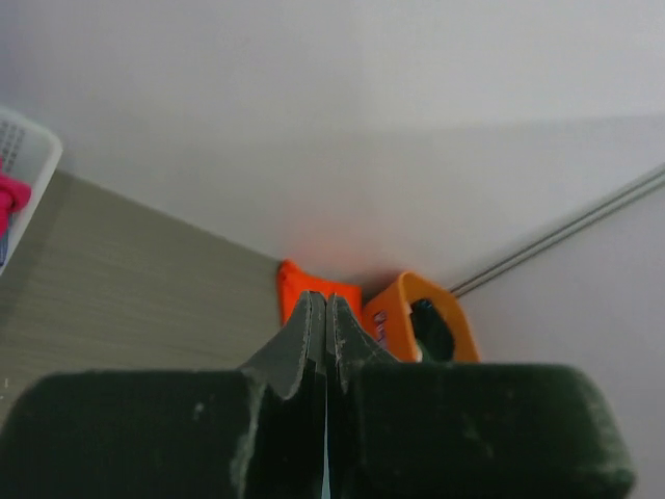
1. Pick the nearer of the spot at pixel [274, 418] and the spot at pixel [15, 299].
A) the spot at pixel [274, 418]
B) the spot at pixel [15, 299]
A
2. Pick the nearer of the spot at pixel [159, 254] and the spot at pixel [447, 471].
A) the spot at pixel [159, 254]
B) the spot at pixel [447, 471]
B
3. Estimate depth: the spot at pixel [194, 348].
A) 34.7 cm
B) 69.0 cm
B
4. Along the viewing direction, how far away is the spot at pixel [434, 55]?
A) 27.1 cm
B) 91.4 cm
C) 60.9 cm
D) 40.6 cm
C
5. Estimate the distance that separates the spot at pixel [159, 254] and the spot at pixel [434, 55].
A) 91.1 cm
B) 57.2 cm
B
